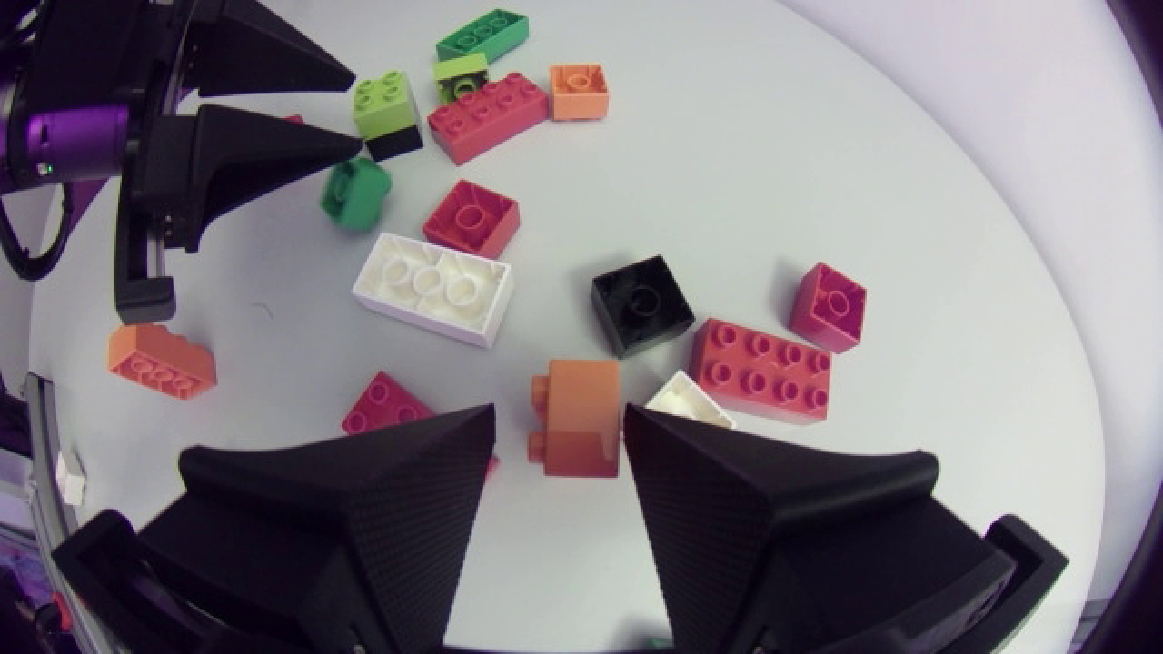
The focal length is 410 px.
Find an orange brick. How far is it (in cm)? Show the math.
Pixel: (575, 393)
Edges: (574, 360), (574, 475)
Apparent size = 475 - 360 = 115 px
Actual size ≈ 3.8 cm
Depth = focal length * actual size / apparent size = 410 * 3.8 / 115 = 13.5 cm
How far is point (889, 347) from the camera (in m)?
0.177
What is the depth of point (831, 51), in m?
0.293
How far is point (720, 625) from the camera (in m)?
0.063
